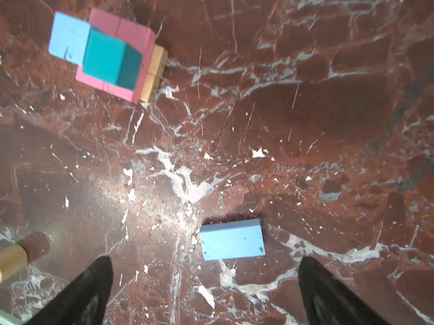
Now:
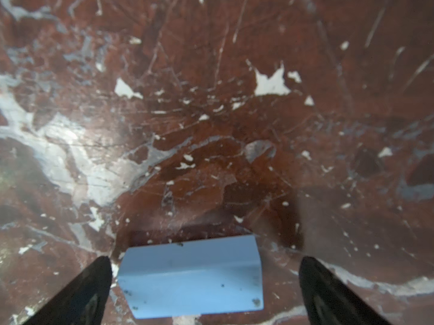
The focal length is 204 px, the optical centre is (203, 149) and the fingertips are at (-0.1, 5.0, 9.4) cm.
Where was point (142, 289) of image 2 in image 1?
[208, 240]
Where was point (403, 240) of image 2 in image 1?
[333, 223]
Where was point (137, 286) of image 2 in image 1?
[206, 238]
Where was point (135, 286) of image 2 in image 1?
[205, 238]
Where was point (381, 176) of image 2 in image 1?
[310, 189]
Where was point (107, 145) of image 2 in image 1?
[198, 176]
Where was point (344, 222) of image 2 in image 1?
[300, 213]
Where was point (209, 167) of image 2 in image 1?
[237, 185]
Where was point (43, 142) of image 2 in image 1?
[175, 175]
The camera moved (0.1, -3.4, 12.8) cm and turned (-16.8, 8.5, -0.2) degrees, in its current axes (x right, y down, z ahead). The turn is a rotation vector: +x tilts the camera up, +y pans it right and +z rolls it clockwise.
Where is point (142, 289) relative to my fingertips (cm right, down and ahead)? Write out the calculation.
Same point in image 1: (208, 240)
Lens distortion: small
Corrected for the turn = (208, 240) rotated by (16.8, -8.5, 0.2) degrees = (178, 175)
Parallax in y = 175 - 289 = -114 px
Pixels from centre = 175 - 149 = 26 px
Depth = (focal length · move down - pixels from centre · move ahead) / parallax = (204 · (-3.4) - 26 · 12.8) / (-114) = (-693.6 - 332.8) / (-114) = -1026.4 / (-114) = 9.0 cm
Right of the camera ≈ -2.7 cm
Down from the camera ≈ 5.8 cm
From the fingertips = (right, down, depth) - fingertips = (-2.7, 5.8, 9.0) - (-0.1, 5.0, 9.4) = (-2.6, 0.8, -0.4) cm
Between the fingers? maybe
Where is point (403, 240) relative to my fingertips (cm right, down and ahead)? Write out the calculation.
Same point in image 1: (333, 223)
Lens distortion: small
Corrected for the turn = (333, 223) rotated by (16.8, -8.5, 0.2) degrees = (288, 157)
Parallax in x = 288 - 403 = -115 px
Pixels from centre = 288 - 203 = 85 px
Depth = (focal length · move right - pixels from centre · move ahead) / parallax = (204 · 0.1 - 85 · 12.8) / (-115) = (20.4 - 1088) / (-115) = -1067.6 / (-115) = 9.3 cm
Right of the camera ≈ 9.2 cm
Down from the camera ≈ 3.9 cm
From the fingertips = (right, down, depth) - fingertips = (9.2, 3.9, 9.3) - (-0.1, 5.0, 9.4) = (9.3, -1.1, -0.1) cm
Between the fingers? no
